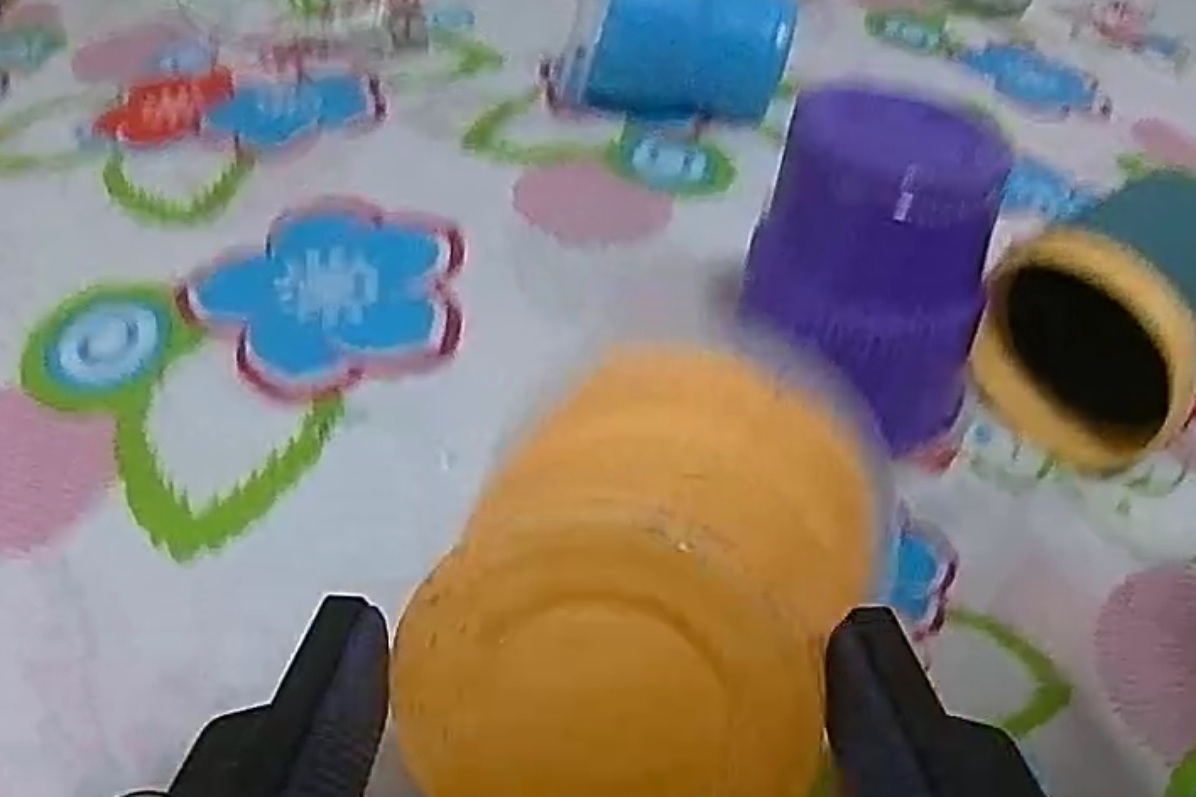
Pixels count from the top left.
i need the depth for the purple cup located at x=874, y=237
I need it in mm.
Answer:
It's 221 mm away.
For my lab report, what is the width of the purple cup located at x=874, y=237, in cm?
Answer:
Best guess: 5.6 cm.
